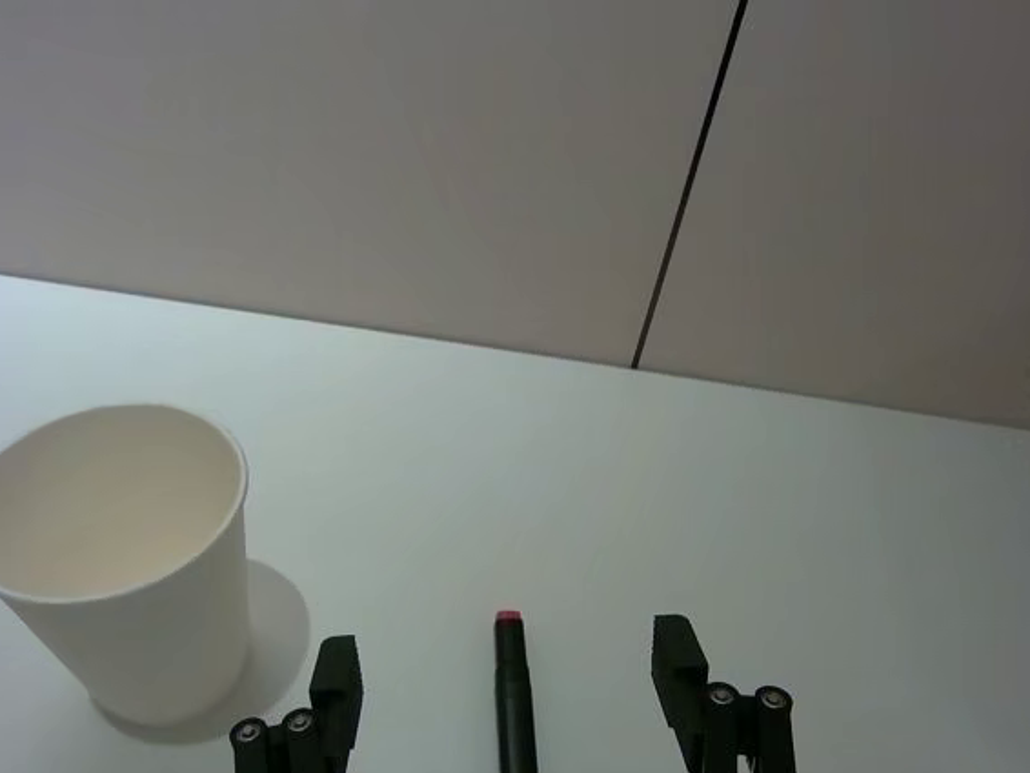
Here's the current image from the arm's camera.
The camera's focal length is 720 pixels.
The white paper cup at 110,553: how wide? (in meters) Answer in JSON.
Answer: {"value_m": 0.086}
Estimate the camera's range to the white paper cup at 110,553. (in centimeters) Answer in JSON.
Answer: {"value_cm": 28.6}
